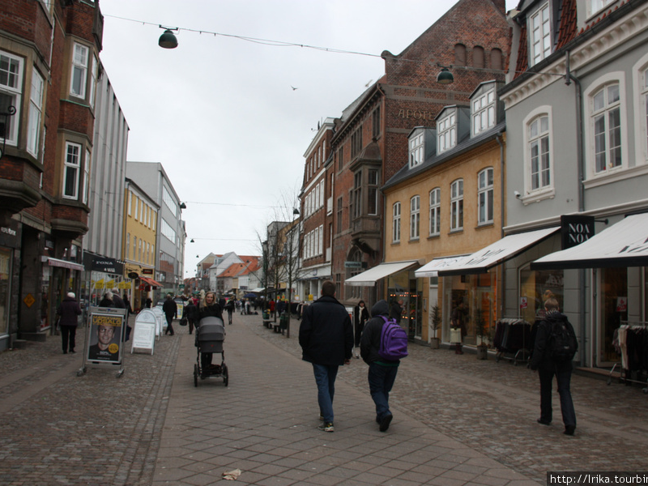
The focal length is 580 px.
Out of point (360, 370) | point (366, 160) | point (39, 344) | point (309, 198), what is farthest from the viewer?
point (309, 198)

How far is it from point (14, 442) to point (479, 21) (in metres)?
27.2

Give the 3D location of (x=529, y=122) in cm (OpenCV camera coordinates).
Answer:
(544, -319, 1534)

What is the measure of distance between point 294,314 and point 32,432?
129 ft

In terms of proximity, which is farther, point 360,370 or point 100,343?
point 360,370

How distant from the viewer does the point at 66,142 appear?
19.1 m

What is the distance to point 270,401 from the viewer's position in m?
8.75

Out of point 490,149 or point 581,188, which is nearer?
point 581,188

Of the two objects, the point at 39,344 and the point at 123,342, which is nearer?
the point at 123,342

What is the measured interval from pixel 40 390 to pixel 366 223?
1901cm

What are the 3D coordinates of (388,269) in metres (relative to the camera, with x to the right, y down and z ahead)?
(2.65, 1.09, 23.79)

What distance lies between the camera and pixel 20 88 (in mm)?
12818

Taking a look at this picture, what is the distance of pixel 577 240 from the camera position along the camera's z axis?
1223cm

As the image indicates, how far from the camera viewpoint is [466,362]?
15.5 meters

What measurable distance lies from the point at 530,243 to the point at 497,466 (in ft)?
28.8

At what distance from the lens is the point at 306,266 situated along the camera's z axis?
154 feet

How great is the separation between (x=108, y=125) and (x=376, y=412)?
30220mm

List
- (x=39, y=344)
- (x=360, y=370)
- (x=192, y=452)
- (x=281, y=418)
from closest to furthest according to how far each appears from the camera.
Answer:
1. (x=192, y=452)
2. (x=281, y=418)
3. (x=360, y=370)
4. (x=39, y=344)

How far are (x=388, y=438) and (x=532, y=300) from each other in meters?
9.86

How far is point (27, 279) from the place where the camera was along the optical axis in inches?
670

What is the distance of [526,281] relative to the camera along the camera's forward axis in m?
15.5

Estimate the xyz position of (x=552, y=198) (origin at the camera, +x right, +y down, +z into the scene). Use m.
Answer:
(5.58, -1.10, 14.17)

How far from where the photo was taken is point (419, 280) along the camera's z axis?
22.9 m
